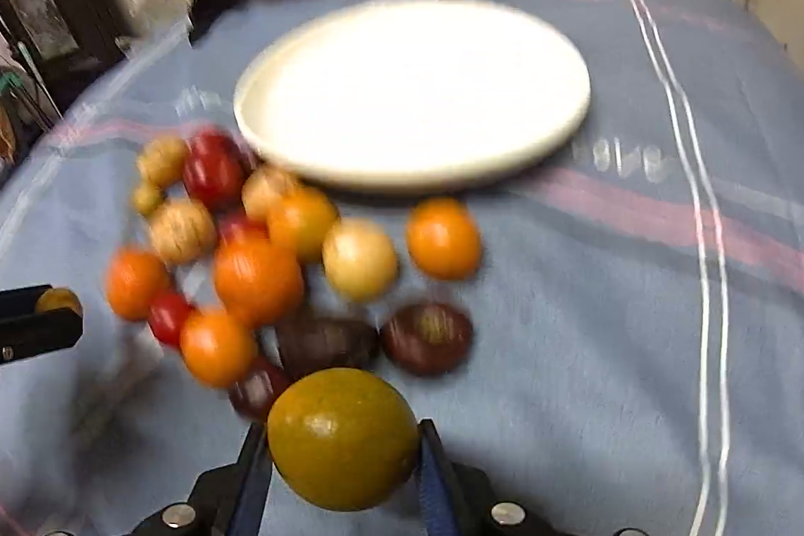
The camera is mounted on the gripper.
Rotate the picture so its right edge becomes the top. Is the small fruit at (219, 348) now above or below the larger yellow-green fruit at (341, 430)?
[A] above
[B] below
[B]
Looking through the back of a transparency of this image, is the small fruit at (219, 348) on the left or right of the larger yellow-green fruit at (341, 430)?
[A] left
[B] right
[B]
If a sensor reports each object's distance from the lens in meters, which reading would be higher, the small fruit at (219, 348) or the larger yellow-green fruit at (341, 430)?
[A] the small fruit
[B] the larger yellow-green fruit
[A]
